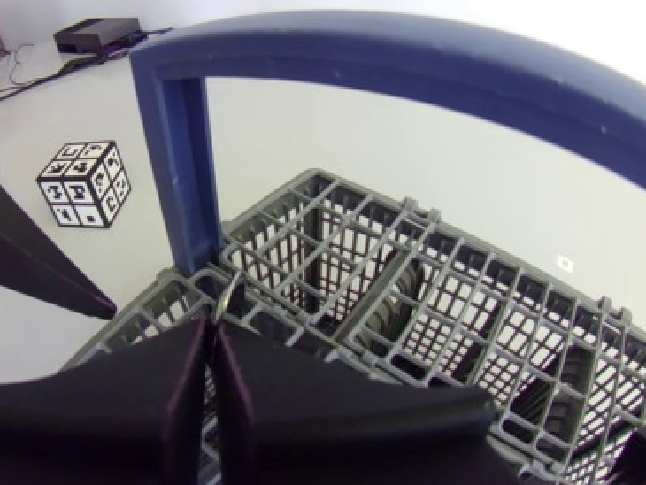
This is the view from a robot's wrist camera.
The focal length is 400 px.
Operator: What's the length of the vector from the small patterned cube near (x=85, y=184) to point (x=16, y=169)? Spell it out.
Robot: Twenty-three centimetres.
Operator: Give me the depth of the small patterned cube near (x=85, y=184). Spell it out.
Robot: Twenty-nine centimetres.
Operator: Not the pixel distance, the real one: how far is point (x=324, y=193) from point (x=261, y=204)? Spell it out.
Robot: Three centimetres.
